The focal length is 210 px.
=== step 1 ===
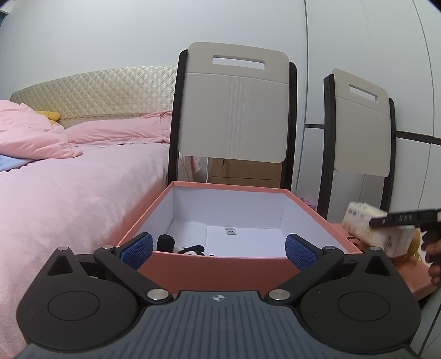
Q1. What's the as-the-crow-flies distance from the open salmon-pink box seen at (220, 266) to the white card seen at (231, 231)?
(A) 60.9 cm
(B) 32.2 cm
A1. B

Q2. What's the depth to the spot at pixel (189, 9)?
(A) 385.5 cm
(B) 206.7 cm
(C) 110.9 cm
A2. C

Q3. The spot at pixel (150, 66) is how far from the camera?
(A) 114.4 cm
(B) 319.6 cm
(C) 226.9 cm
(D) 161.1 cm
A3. A

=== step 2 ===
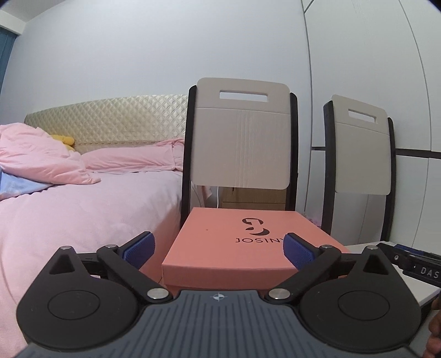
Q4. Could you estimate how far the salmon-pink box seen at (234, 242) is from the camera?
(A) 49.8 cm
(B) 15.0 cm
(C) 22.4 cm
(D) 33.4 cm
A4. D

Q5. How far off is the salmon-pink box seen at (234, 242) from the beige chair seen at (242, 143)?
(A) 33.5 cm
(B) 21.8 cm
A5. A

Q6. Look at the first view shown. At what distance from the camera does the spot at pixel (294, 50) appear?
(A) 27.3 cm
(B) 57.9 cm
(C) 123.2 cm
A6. C

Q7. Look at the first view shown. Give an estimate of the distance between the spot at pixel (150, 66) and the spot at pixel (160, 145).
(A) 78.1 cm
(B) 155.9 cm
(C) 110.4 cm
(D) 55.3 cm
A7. A

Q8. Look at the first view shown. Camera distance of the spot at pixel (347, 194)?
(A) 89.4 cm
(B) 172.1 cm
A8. A

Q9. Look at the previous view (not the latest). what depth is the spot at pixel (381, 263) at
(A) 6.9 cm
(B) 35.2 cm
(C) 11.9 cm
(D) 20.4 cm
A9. A

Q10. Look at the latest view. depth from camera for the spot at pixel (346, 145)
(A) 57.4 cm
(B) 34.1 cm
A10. A

